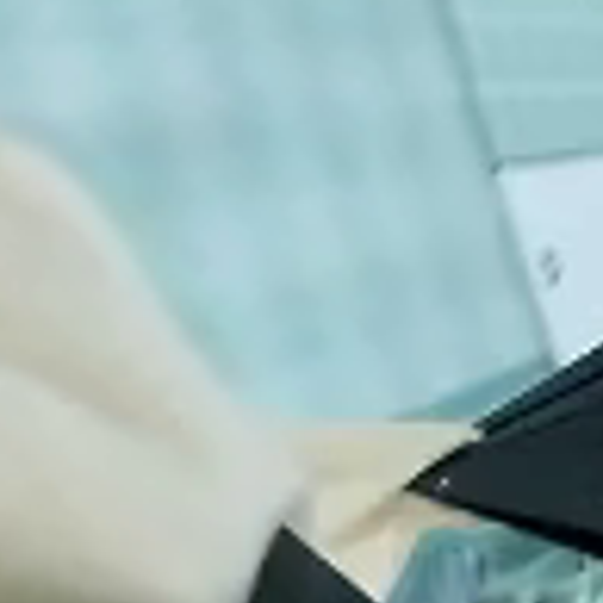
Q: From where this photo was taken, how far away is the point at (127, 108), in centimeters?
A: Depth: 60.0 centimeters.
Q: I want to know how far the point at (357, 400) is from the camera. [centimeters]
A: 67.3 centimeters from the camera.
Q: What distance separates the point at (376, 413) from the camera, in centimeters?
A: 67.8 centimeters or so.
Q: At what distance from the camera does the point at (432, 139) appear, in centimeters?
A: The camera is 79.0 centimeters from the point at (432, 139).
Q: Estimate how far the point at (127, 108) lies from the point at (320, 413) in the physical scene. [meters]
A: My estimate is 0.155 meters.
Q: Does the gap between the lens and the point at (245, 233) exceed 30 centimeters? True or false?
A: true
